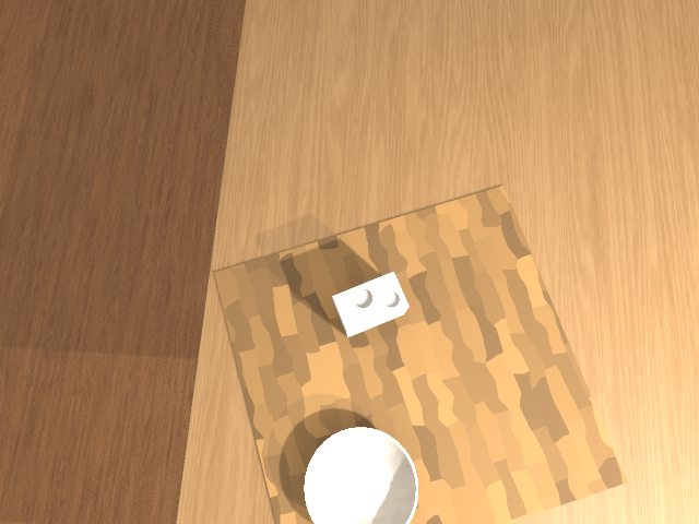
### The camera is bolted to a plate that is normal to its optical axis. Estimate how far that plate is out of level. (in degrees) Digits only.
14

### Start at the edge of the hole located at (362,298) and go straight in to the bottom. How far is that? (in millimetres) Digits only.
6

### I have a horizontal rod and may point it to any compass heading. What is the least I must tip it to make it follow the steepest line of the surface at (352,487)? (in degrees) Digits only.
0

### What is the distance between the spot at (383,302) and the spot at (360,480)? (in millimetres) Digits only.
225

